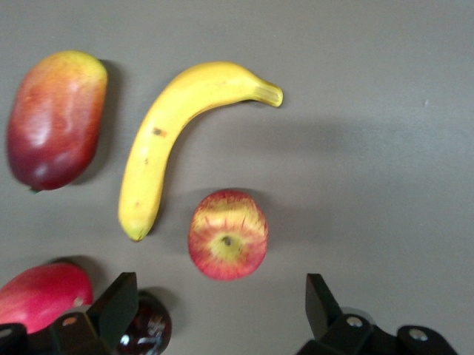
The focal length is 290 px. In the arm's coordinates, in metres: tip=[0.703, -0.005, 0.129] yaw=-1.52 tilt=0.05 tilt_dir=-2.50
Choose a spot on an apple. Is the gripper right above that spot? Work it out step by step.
Apple: pixel (228, 235)
Spot straight below the gripper: (224, 247)
Error right in the image ≈ 0.004 m
Error up in the image ≈ 0.010 m
Image right, in the arm's axes = (cos(yaw), sin(yaw)) = (cos(-1.52), sin(-1.52)) = (0.051, -0.999)
Image up, in the arm's axes = (-sin(yaw), cos(yaw)) = (0.999, 0.051)
Move = error right * image right + error up * image up = 0.004 * (0.051, -0.999) + 0.010 * (0.999, 0.051) = (0.010, -0.003) m
Goal = tip + move = (0.703, -0.005) + (0.010, -0.003) = (0.713, -0.008) m
Distance to move = sqrt(0.010^2 + (-0.003)^2) = 0.010 m
Lined up (within 0.02 m)? 0.010 < 0.02, so yes
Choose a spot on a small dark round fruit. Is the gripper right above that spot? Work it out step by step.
Small dark round fruit: pixel (148, 330)
Spot straight below the gripper: (224, 247)
Error right in the image ≈ -0.070 m
Error up in the image ≈ -0.082 m
Image right, in the arm's axes = (cos(yaw), sin(yaw)) = (cos(-1.52), sin(-1.52)) = (0.051, -0.999)
Image up, in the arm's axes = (-sin(yaw), cos(yaw)) = (0.999, 0.051)
Move = error right * image right + error up * image up = -0.070 * (0.051, -0.999) + (-0.082) * (0.999, 0.051) = (-0.085, 0.066) m
Goal = tip + move = (0.703, -0.005) + (-0.085, 0.066) = (0.618, 0.061) m
Distance to move = sqrt((-0.085)^2 + 0.066^2) = 0.108 m
Lined up (within 0.02 m)? 0.108 >= 0.02, so no
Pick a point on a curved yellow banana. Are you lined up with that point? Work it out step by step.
Curved yellow banana: pixel (175, 133)
Spot straight below the gripper: (224, 247)
Error right in the image ≈ -0.039 m
Error up in the image ≈ 0.092 m
Image right, in the arm's axes = (cos(yaw), sin(yaw)) = (cos(-1.52), sin(-1.52)) = (0.051, -0.999)
Image up, in the arm's axes = (-sin(yaw), cos(yaw)) = (0.999, 0.051)
Move = error right * image right + error up * image up = -0.039 * (0.051, -0.999) + 0.092 * (0.999, 0.051) = (0.090, 0.044) m
Goal = tip + move = (0.703, -0.005) + (0.090, 0.044) = (0.793, 0.039) m
Distance to move = sqrt(0.090^2 + 0.044^2) = 0.100 m
Lined up (within 0.02 m)? 0.100 >= 0.02, so no
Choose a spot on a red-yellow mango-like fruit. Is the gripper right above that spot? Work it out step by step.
Red-yellow mango-like fruit: pixel (55, 119)
Spot straight below the gripper: (224, 247)
Error right in the image ≈ -0.127 m
Error up in the image ≈ 0.104 m
Image right, in the arm's axes = (cos(yaw), sin(yaw)) = (cos(-1.52), sin(-1.52)) = (0.051, -0.999)
Image up, in the arm's axes = (-sin(yaw), cos(yaw)) = (0.999, 0.051)
Move = error right * image right + error up * image up = -0.127 * (0.051, -0.999) + 0.104 * (0.999, 0.051) = (0.097, 0.132) m
Goal = tip + move = (0.703, -0.005) + (0.097, 0.132) = (0.800, 0.127) m
Distance to move = sqrt(0.097^2 + 0.132^2) = 0.164 m
Lined up (within 0.02 m)? 0.164 >= 0.02, so no
